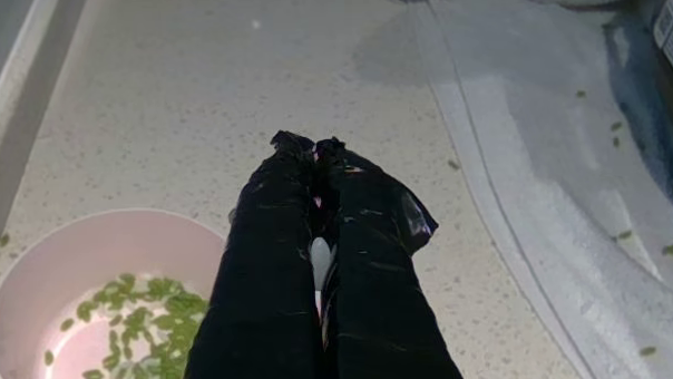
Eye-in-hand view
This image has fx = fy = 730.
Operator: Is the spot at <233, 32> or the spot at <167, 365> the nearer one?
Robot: the spot at <167, 365>
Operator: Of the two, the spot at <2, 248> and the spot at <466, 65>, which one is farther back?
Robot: the spot at <466, 65>
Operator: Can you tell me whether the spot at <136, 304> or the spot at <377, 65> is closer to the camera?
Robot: the spot at <136, 304>
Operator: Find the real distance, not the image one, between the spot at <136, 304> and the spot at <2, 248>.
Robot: about 8.6cm
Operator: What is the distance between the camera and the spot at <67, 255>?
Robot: about 33.7cm
